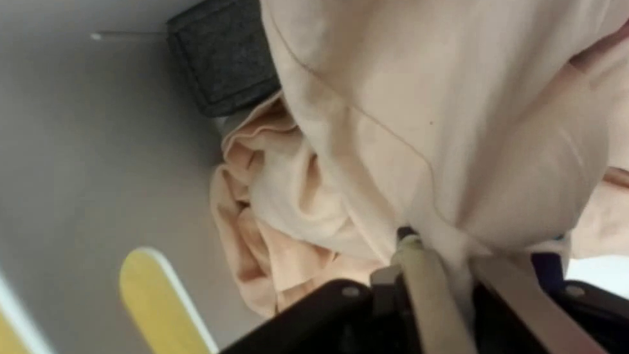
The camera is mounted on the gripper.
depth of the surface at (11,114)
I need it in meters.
0.164
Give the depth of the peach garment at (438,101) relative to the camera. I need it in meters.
0.140
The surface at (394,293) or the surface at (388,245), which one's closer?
surface at (394,293)
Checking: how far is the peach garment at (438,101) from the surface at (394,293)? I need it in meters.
0.058
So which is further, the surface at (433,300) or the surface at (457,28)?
surface at (457,28)
